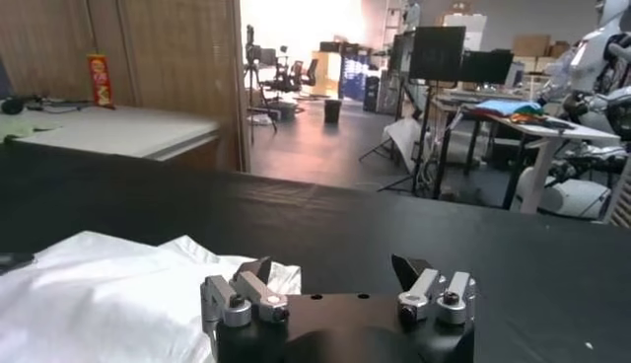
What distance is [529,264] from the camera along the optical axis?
0.443 meters

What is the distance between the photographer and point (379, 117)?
225.78 inches

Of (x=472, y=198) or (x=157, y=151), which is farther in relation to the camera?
(x=472, y=198)

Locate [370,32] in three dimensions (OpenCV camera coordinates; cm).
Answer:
(95.2, -278.9, 584.2)

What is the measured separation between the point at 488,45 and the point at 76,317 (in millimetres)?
7084

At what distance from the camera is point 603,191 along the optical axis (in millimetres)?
2265

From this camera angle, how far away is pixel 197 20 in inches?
53.93

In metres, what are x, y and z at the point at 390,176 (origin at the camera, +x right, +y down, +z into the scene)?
(0.706, -0.100, 3.127)

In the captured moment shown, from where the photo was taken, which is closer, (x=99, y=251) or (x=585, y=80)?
(x=99, y=251)

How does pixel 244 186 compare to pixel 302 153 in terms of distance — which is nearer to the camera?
pixel 244 186

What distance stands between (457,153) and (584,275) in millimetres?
3386

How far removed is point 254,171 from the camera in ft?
10.065

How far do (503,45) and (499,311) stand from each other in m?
6.918

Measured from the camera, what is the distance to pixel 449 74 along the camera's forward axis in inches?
79.23

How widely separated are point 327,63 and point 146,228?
6.039 metres

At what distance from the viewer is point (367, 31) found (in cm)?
584.3

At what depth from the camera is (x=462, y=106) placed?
205.2 centimetres

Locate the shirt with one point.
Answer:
[100, 287]
